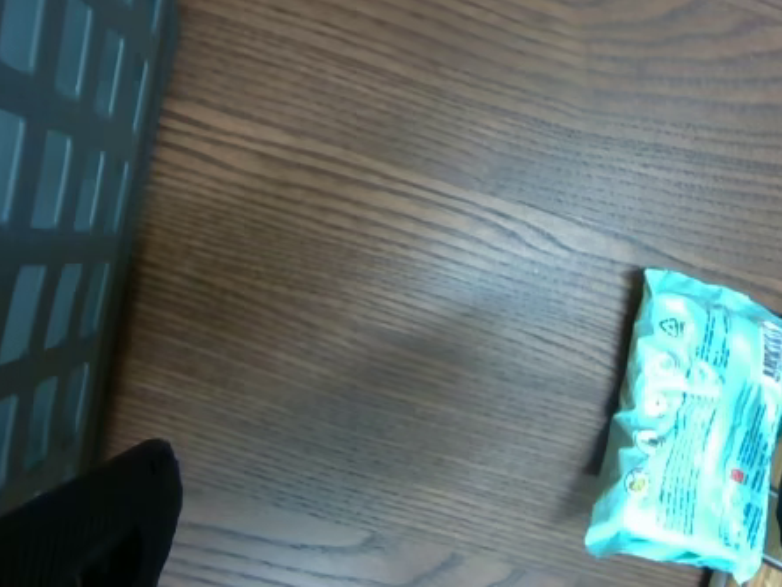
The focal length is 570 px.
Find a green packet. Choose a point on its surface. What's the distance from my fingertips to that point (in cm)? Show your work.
Where the fingertips would meet: pixel (465, 475), depth: about 9.5 cm
Green packet: pixel (717, 352), depth: about 25.0 cm
Forward = object depth - fingertip depth = 25.0 - 9.5 = 15.5 cm
Right of the fingertips: about 10.9 cm
Down from the fingertips: about 0.1 cm
Straight-line distance = sqrt(forward^2 + right^2 + down^2) = sqrt(15.5^2 + 10.9^2 + 0.1^2) = 18.9 cm
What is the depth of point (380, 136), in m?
0.26
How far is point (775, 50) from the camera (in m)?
0.28
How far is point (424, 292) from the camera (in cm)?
26.3
